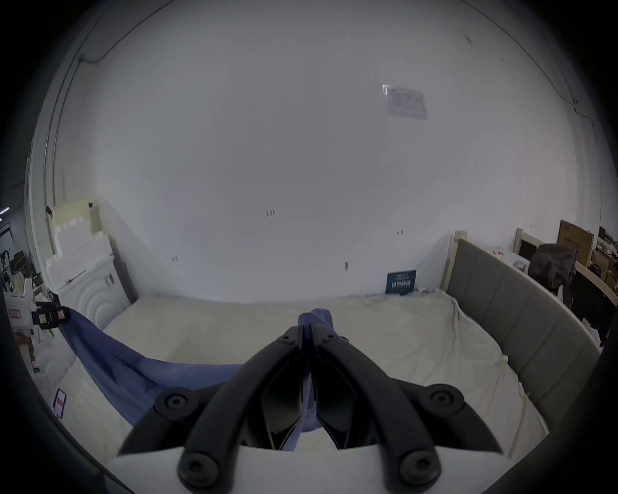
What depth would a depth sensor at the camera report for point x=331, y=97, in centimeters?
61.7 cm
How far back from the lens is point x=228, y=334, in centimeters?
70.0 cm
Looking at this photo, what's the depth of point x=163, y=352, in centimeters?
53.6 cm
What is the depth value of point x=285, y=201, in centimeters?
78.6 cm
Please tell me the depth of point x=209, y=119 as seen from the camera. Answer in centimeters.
64.7 cm
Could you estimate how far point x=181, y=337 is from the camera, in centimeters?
64.8 cm
